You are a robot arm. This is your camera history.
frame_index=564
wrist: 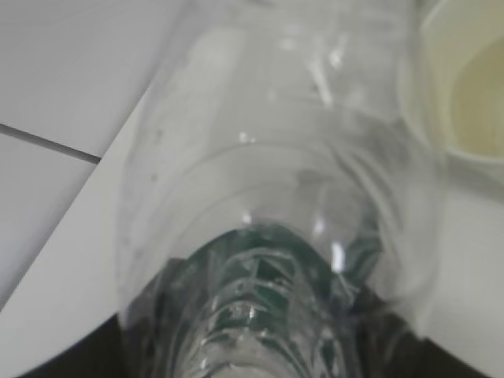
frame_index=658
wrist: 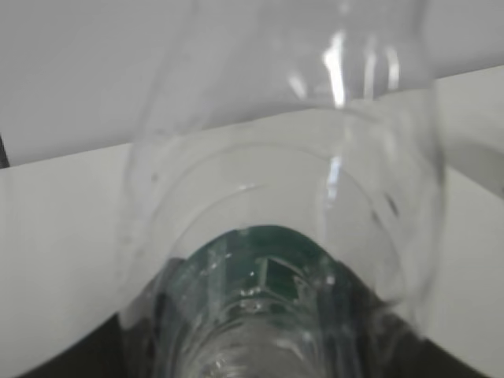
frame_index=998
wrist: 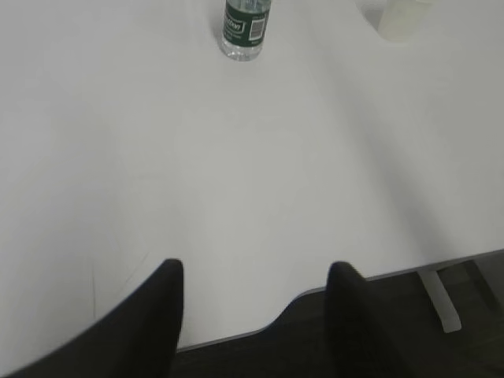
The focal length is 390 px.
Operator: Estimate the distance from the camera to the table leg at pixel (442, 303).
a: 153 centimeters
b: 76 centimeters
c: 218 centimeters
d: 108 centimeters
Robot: d
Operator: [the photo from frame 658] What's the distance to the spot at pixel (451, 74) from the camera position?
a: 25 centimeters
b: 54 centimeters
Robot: b
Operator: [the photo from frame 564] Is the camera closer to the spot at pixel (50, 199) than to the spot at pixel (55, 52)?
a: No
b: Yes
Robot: a
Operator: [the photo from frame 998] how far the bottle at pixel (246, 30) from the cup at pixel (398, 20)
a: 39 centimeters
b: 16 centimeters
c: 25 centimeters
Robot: c
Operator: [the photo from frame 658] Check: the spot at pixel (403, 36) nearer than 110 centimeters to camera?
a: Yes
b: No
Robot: a
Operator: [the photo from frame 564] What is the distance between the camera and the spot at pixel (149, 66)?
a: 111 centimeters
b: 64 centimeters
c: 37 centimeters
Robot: c
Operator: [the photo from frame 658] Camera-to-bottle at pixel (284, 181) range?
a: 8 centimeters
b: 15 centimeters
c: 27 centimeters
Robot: c
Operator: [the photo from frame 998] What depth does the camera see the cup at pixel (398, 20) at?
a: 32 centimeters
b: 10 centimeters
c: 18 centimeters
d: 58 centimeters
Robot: d
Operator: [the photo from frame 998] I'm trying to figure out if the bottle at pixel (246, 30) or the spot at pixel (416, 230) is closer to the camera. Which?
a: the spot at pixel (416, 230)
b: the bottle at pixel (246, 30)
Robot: a
